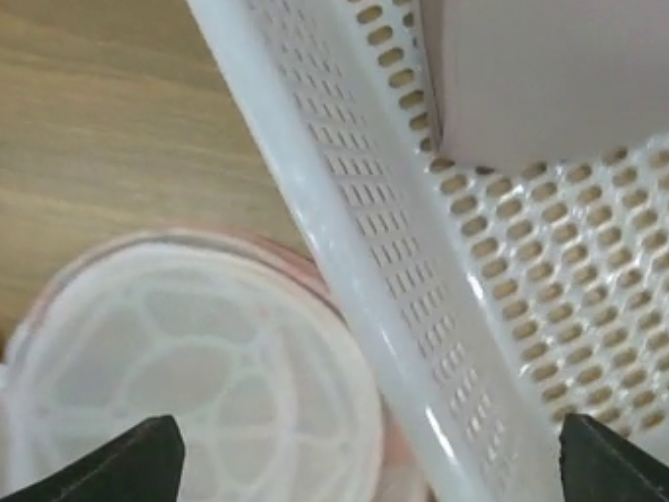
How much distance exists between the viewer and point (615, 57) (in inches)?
11.44

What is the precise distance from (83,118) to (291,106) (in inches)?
5.72

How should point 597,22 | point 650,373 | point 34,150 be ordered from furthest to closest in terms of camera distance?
point 34,150 > point 650,373 > point 597,22

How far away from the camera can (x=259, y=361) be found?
316 mm

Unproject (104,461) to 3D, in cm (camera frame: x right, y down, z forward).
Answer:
(-3.5, 3.2, 11.8)

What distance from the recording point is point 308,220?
218 mm

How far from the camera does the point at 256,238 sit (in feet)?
1.054

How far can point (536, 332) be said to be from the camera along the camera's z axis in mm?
315

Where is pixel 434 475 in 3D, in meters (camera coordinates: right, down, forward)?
(0.029, 0.064, 0.213)

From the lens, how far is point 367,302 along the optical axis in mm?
221

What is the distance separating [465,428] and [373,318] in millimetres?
43

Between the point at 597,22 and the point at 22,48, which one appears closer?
the point at 597,22

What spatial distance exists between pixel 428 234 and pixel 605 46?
0.096 m

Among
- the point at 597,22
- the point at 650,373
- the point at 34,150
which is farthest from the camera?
the point at 34,150

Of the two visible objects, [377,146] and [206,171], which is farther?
[206,171]

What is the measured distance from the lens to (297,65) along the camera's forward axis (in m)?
0.247

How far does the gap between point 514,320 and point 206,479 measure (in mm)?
144

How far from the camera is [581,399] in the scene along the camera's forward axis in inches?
12.25

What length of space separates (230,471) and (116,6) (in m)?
0.198

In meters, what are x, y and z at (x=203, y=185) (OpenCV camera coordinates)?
(-0.054, -0.027, 0.331)

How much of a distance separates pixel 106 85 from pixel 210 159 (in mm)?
53

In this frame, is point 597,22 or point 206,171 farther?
point 206,171

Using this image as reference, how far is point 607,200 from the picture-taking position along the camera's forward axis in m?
0.312
